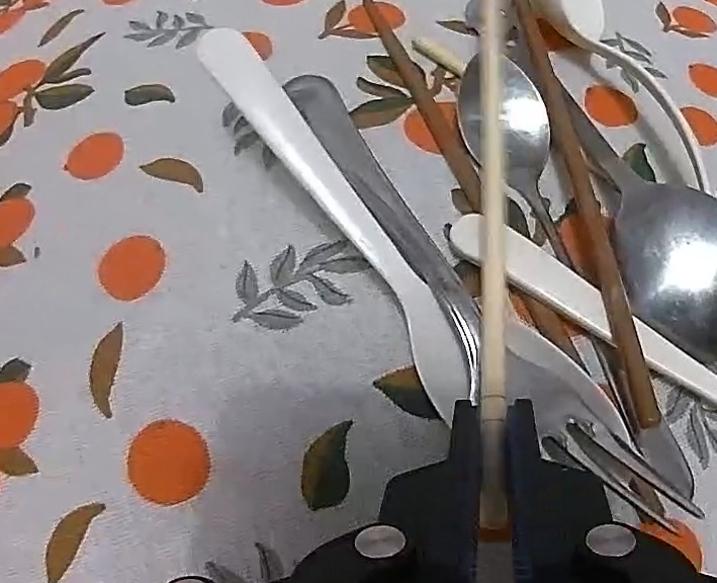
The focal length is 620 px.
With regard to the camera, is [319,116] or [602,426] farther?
[319,116]

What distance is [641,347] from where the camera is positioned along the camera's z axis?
140 millimetres

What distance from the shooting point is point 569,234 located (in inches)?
6.69

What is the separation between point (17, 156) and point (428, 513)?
0.186 meters

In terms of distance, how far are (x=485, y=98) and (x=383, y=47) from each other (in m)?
0.054

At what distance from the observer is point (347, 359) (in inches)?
6.04

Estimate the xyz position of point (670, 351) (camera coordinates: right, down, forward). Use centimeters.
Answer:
(7.9, 1.6, 14.3)

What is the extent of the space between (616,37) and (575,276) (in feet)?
0.415

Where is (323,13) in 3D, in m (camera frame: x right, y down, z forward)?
(-0.017, -0.107, 0.226)

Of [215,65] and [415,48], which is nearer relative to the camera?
[215,65]

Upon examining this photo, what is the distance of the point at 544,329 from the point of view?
0.502ft

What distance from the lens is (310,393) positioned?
0.490 ft

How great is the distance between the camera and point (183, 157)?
0.189m

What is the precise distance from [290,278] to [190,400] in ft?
0.137

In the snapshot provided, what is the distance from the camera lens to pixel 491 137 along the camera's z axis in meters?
0.172

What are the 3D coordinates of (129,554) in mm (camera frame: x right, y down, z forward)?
(-56, 60, 130)

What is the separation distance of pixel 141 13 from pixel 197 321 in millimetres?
150

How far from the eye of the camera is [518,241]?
0.157 meters

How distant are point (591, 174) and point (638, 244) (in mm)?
37

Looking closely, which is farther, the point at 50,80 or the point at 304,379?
the point at 50,80

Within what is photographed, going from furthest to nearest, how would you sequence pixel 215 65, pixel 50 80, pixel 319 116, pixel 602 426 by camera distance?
pixel 50 80 > pixel 319 116 > pixel 215 65 > pixel 602 426

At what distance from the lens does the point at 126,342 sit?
0.158m

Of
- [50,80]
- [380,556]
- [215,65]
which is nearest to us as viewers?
[380,556]
